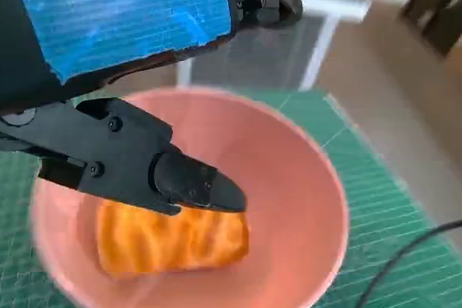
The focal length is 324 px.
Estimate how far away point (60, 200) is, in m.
0.185
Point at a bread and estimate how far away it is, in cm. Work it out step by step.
Position in the image: (171, 239)
Edges: (96, 238), (248, 251)
Size in the image = √((248 − 96)² + (251 − 238)²) = 153 px
Physical size ≈ 10.1 cm
Depth = focal length × physical size ÷ size in the image = 324 × 10.1 ÷ 153 = 21.4 cm
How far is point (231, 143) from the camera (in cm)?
29.8
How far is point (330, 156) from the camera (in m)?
0.399
